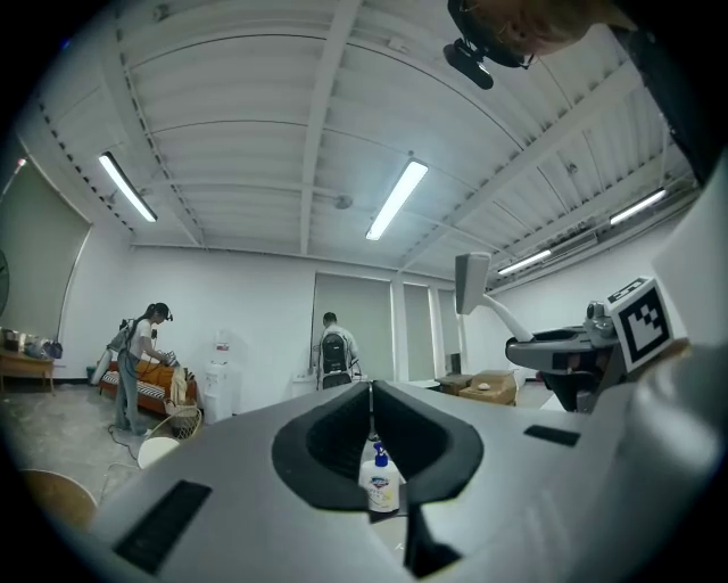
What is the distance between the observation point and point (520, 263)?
2663 mm

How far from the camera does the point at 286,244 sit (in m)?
2.692

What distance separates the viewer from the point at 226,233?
230.8 cm

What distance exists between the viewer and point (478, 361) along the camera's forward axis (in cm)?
363.2

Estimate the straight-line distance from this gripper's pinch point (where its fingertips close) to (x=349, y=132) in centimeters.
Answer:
176.1

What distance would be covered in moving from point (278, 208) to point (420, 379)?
12.330 ft

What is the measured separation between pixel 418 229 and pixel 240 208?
8.371 ft

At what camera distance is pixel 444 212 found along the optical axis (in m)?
2.090

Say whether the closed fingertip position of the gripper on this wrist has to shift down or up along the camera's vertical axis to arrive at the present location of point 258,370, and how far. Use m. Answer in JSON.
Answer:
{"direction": "down", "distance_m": 1.109}

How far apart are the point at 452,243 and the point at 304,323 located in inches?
111.66

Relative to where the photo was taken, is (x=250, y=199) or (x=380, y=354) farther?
(x=380, y=354)

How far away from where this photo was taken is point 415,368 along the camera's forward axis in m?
3.122

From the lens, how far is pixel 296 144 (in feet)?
3.951

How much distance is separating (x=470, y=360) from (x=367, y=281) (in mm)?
3034

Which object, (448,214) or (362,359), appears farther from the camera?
(362,359)

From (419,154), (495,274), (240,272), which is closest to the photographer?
(419,154)

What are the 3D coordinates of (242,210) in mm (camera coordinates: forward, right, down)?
(1898, -1660, -1109)

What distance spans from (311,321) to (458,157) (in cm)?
291.0

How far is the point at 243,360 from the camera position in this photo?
83.97 inches

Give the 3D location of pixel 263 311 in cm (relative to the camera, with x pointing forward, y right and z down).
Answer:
(245.6, -161.1, 30.3)

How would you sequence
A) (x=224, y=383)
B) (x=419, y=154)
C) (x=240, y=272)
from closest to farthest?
(x=419, y=154) → (x=224, y=383) → (x=240, y=272)

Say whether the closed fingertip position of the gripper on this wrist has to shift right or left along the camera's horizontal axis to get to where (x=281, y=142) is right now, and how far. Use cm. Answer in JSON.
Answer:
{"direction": "left", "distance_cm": 77.1}

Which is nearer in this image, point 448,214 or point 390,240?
point 448,214

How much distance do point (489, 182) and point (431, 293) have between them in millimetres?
2597

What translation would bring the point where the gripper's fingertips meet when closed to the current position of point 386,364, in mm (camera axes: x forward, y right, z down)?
(2888, 362, 1284)

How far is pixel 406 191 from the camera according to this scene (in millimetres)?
1441

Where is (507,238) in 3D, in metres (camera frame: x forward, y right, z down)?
(2.505, 2.554, -0.967)
